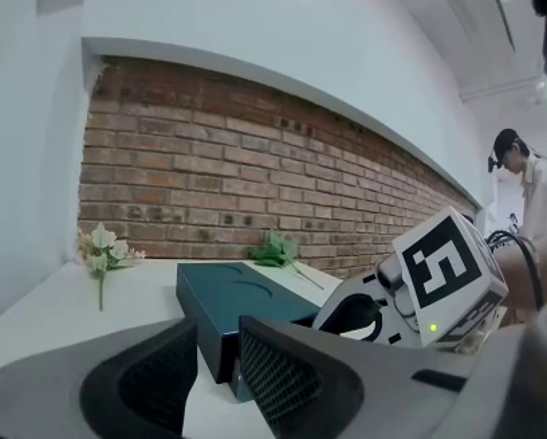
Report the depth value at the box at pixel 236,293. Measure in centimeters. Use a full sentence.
Measured from the camera, the box at pixel 236,293 is 28.0 cm away.

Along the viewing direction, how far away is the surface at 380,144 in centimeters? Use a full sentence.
Along the camera's viewing axis, the surface at 380,144 is 119.7 cm out.

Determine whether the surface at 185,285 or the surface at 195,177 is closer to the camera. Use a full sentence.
Of the surface at 185,285 and the surface at 195,177, the lower depth value goes to the surface at 185,285.

